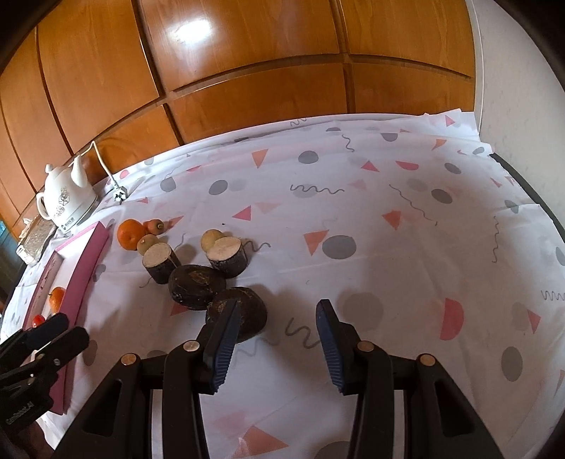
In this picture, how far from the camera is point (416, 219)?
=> Looks like 19.2 cm.
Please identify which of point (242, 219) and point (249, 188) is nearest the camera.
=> The closer one is point (242, 219).
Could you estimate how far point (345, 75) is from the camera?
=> Close to 32.0 cm.
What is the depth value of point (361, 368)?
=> The camera is 6.8 cm from point (361, 368).
